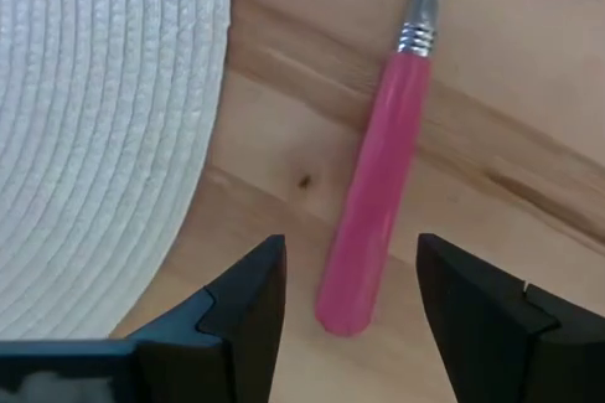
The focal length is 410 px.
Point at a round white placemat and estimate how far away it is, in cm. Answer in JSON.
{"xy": [65, 128], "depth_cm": 13.6}
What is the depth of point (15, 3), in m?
0.13
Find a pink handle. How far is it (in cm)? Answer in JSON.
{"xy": [373, 179], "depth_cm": 12.8}
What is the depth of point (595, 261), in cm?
13.3
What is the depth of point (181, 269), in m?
0.14
